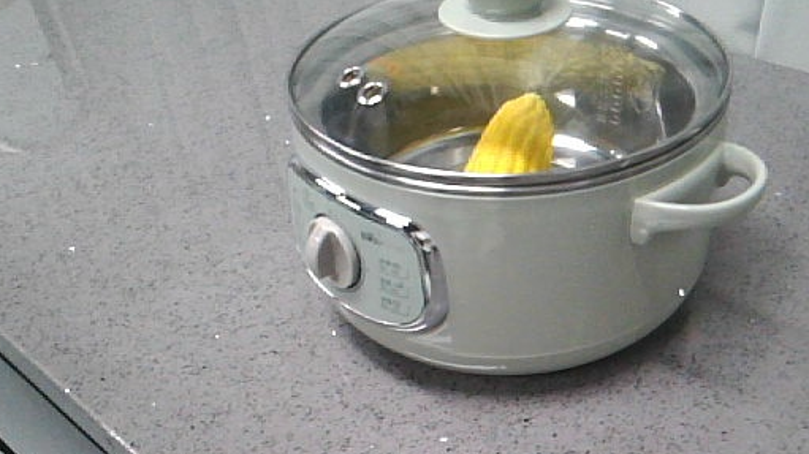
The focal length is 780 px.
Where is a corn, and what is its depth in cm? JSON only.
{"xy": [513, 146], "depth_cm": 46.1}
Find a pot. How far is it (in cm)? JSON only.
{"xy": [542, 268], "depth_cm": 36.7}
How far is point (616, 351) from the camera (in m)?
0.432
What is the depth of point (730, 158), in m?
0.384
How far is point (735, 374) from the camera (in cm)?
44.2
